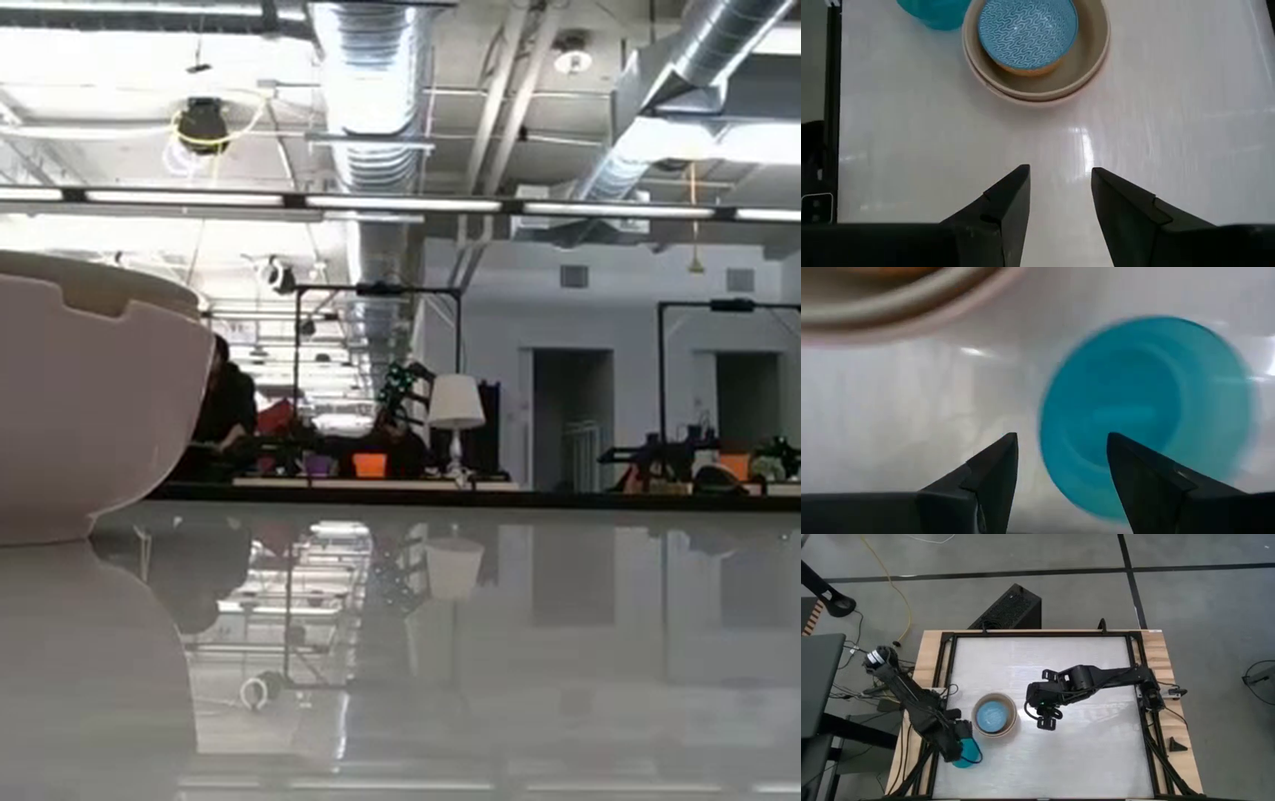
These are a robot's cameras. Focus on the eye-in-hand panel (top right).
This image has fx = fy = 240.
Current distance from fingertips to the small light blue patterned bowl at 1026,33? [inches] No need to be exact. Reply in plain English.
Measured from the fingertips, the small light blue patterned bowl at 1026,33 is 9 inches away.

